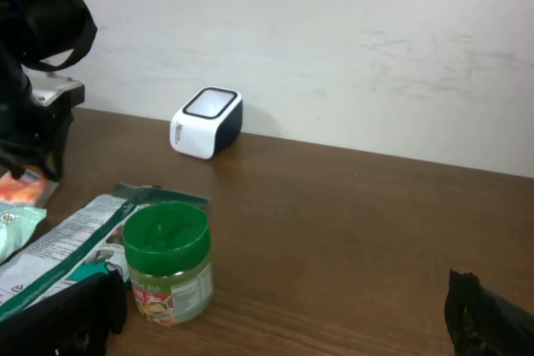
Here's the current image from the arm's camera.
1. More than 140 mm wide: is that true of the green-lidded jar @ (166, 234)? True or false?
False.
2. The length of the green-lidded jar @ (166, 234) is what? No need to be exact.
~10 cm.
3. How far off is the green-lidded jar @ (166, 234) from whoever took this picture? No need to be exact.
~25 cm.
